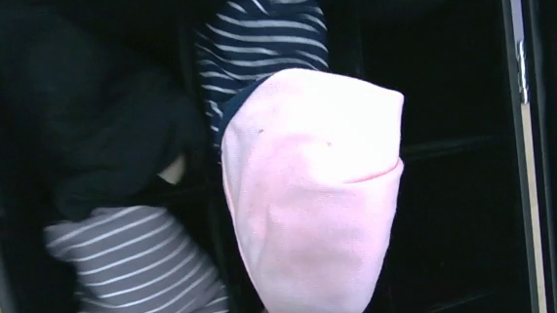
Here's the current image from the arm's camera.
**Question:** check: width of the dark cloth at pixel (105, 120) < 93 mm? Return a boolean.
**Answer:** True

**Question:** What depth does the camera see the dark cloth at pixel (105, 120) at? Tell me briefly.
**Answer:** Roughly 176 mm from the viewpoint.

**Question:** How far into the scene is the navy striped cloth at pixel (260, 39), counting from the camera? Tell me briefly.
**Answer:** Maybe 189 mm.

